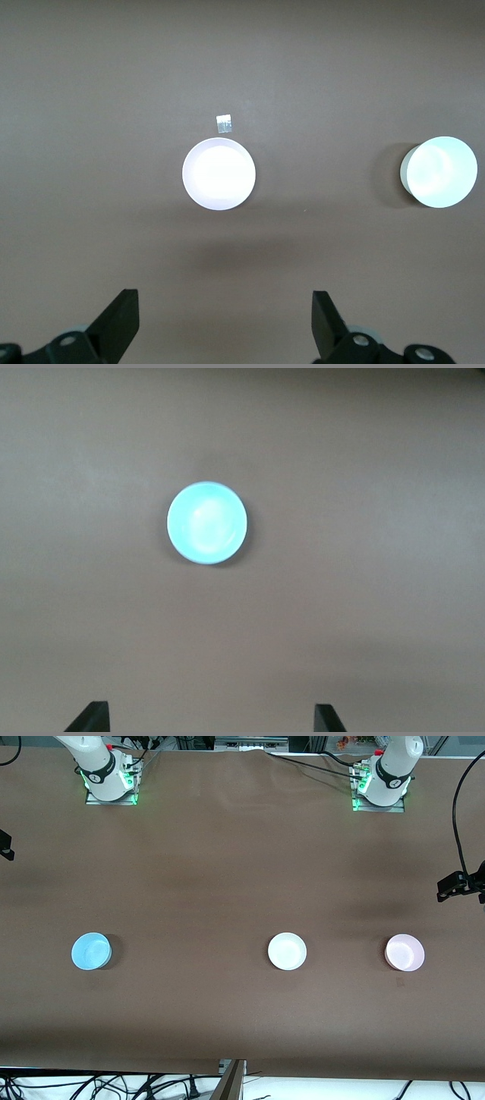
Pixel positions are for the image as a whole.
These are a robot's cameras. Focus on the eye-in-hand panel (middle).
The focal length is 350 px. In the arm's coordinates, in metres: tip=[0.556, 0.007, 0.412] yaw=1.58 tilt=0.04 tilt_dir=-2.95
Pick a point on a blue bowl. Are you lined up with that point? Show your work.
Blue bowl: at (207, 523)
Where the gripper would land: (231, 602)
Offset right in the picture: about -0.036 m
Offset up in the picture: about 0.127 m
Picture right, in the arm's axes = (cos(yaw), sin(yaw)) = (cos(1.58), sin(1.58)) = (-0.009, 1.000)
Picture up, in the arm's axes = (-sin(yaw), cos(yaw)) = (-1.000, -0.009)
Move = offset right * picture right + offset up * picture up = -0.036 * (-0.009, 1.000) + 0.127 * (-1.000, -0.009) = (-0.127, -0.037) m
Target = tip + move = (0.556, 0.007) + (-0.127, -0.037) = (0.429, -0.030) m
Length of the move = sqrt((-0.127)^2 + (-0.037)^2) = 0.132 m
Lined up (within 0.02 m)? 0.132 >= 0.02, so no
